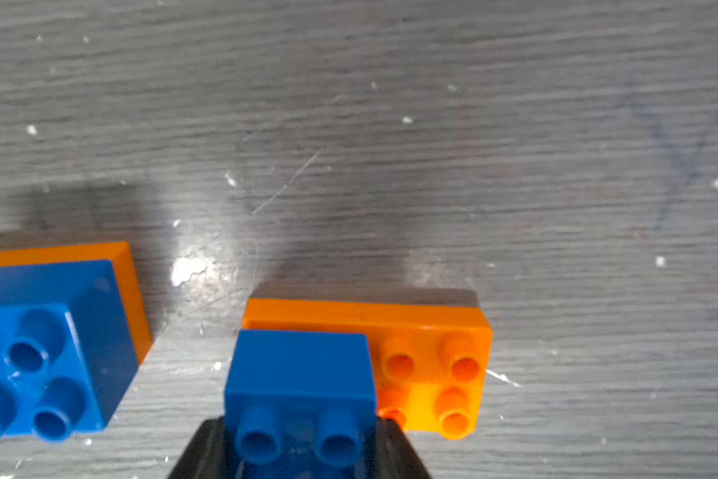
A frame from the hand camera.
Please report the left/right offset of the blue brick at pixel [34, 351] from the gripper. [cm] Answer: left 5.9 cm
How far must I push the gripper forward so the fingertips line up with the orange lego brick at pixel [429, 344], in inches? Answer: about 0.5 in
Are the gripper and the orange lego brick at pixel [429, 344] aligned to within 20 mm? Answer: nope
